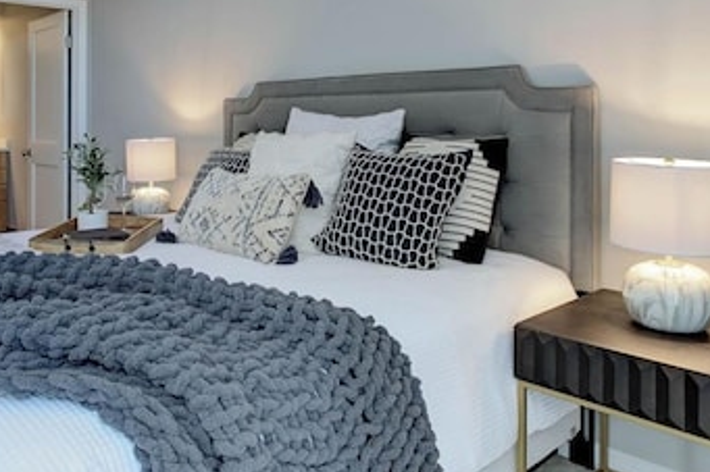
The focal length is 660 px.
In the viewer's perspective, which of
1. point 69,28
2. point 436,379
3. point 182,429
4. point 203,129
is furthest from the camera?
point 69,28

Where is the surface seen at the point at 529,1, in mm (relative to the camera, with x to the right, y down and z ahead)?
(617, -848, 2400)

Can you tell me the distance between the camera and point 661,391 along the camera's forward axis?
1.72 m

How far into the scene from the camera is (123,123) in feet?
14.1

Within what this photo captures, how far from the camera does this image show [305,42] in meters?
3.13

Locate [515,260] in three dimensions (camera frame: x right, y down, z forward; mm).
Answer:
(515, 71, 2314)

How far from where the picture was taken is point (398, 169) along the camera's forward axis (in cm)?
221

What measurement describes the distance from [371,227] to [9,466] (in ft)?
4.64

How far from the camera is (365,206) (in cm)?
222

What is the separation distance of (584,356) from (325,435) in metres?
0.85

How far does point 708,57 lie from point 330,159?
1.22 meters

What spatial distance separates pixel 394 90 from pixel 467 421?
4.70 ft

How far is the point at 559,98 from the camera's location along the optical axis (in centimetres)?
230

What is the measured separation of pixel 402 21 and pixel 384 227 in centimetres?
107

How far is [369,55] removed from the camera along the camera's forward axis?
2889 millimetres

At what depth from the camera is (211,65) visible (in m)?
3.63

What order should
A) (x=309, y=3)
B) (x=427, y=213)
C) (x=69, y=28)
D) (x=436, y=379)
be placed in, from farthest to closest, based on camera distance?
(x=69, y=28) → (x=309, y=3) → (x=427, y=213) → (x=436, y=379)

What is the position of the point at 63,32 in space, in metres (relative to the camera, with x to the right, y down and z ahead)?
(-2.14, -1.50, 4.49)

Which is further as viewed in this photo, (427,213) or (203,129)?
(203,129)

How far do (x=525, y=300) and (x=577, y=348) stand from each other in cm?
27

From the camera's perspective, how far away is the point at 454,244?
2.23 m

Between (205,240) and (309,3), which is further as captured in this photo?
(309,3)

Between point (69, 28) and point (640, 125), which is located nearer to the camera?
point (640, 125)
